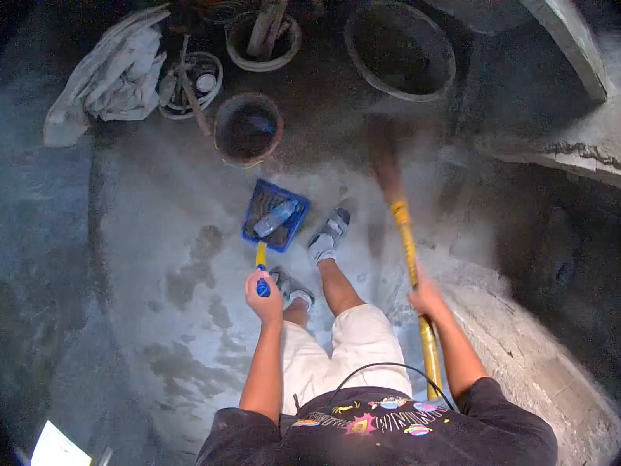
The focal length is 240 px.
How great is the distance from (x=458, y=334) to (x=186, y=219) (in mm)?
1188

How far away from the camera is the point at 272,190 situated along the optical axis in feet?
3.53

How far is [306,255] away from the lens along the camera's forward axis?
1.18 metres

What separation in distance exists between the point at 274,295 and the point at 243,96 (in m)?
0.75

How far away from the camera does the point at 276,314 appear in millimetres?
537

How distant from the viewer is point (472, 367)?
36.9cm

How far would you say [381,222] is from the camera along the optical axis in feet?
3.81

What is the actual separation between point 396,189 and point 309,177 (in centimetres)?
43.5

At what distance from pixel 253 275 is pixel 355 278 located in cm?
82.3

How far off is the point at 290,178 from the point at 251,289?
2.140ft

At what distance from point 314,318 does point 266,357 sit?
2.994 ft

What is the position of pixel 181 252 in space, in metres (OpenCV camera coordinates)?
(-0.688, 0.103, 1.139)

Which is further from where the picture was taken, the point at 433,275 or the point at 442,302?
the point at 433,275

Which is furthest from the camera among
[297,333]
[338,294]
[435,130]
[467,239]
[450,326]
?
[467,239]

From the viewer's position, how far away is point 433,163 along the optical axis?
104.0cm

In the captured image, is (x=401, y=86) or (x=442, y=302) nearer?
(x=442, y=302)

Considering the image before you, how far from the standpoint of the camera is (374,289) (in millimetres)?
1282

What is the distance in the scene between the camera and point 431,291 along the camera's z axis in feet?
1.71

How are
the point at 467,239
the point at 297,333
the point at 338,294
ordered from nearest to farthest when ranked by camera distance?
the point at 297,333 → the point at 338,294 → the point at 467,239

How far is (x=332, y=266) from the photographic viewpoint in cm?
101.8

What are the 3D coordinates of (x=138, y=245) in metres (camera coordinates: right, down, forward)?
(-0.944, 0.064, 1.065)

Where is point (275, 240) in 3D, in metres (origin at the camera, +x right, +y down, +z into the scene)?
(-0.164, 0.034, 1.120)

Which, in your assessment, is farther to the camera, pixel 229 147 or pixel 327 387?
pixel 229 147
